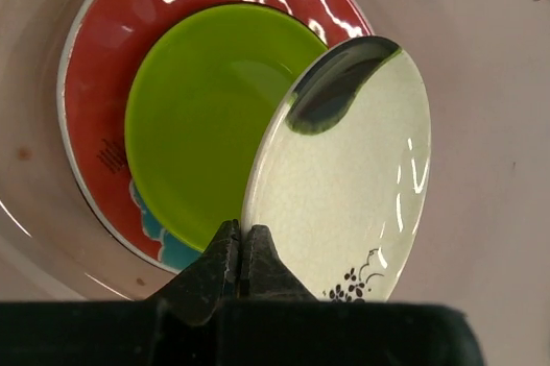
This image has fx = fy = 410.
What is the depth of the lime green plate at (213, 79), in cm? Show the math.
Actual span ≈ 14.0 cm
Edge pixels: (153, 213), (260, 5)
Span in the image = √((260 - 153)² + (213 - 5)²) = 234 px
Depth = focal length × actual span / span in the image = 410 × 14.0 / 234 = 24.5 cm
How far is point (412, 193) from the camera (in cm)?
22.5
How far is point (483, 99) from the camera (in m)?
0.421
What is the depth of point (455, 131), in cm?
40.5
